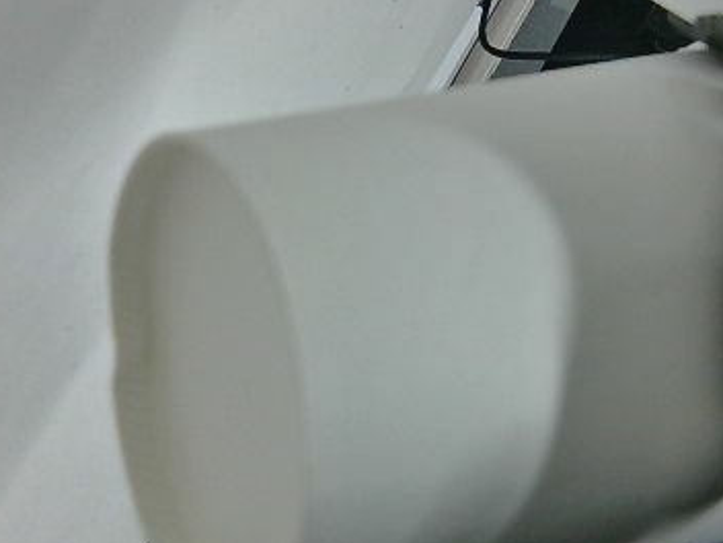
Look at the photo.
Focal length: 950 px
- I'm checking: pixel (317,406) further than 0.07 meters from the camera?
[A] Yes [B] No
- [A]
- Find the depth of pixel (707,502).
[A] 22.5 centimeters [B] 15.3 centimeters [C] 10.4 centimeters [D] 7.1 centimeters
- [C]
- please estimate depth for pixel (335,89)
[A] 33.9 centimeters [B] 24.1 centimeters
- [A]
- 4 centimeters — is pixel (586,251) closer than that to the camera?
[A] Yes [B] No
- [B]
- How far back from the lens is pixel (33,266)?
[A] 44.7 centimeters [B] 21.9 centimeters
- [B]
